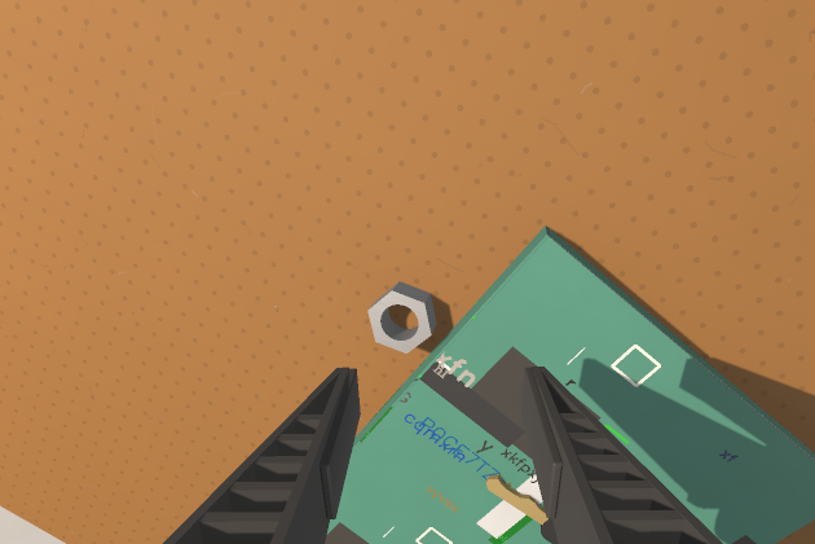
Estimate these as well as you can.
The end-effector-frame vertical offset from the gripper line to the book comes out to 8 cm down.
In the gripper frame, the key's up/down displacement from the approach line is 11 cm down.
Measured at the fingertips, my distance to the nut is 11 cm.
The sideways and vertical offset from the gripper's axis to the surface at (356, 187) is 4 cm left and 2 cm up.
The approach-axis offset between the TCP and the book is 8 cm.
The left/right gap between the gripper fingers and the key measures 4 cm right.
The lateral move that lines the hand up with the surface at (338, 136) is 4 cm left.
